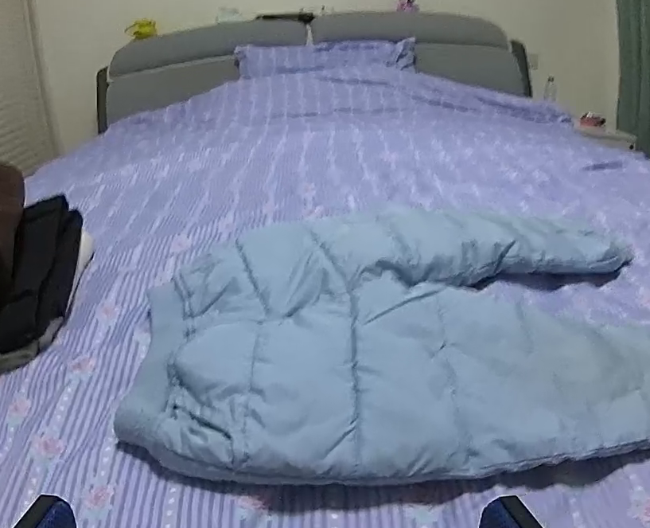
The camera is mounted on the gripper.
Ranking pixel (546, 91) and pixel (434, 267) by depth, the farther comes out as pixel (546, 91).
Ranking pixel (638, 64) and pixel (267, 314) by depth, the farther comes out as pixel (638, 64).
Ranking pixel (261, 116) and pixel (122, 93) by depth, the farther comes out as pixel (122, 93).
The estimated depth of pixel (149, 159) from the camera is 4 feet.
A straight line from pixel (122, 93) to pixel (434, 267) would be 7 feet long.
